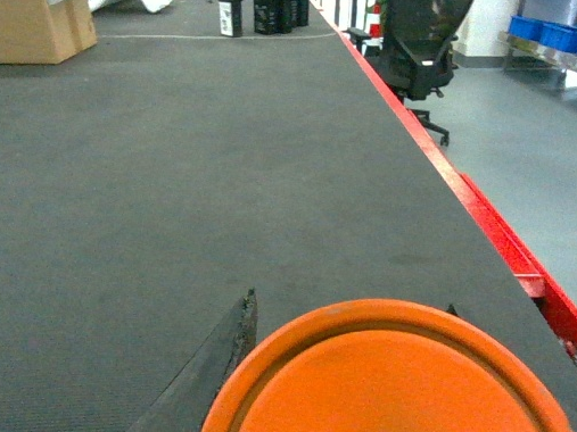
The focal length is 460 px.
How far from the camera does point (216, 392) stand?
0.214 feet

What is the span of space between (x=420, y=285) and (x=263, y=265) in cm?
15.5

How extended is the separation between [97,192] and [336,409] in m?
0.585

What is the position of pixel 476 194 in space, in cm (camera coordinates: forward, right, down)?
(60.1, 24.8, -2.8)

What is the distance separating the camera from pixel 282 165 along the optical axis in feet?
2.201

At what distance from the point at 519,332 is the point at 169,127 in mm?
622

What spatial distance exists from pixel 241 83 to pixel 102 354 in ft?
2.515

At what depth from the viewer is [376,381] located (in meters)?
0.065

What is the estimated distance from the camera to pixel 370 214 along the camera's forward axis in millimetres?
552

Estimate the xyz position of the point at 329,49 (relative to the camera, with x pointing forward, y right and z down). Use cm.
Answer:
(131.7, 11.9, -48.5)

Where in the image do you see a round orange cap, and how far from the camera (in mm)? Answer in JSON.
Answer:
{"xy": [392, 401], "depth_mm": 64}

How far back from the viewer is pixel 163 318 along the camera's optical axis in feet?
1.309

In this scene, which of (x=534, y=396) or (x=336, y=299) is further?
(x=336, y=299)

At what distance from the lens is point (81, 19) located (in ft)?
4.077

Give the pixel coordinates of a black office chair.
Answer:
(426, 15)

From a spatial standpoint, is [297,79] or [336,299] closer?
[336,299]

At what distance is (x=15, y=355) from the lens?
1.197 ft

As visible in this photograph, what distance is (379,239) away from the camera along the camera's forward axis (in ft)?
1.667

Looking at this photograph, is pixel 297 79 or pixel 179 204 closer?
pixel 179 204
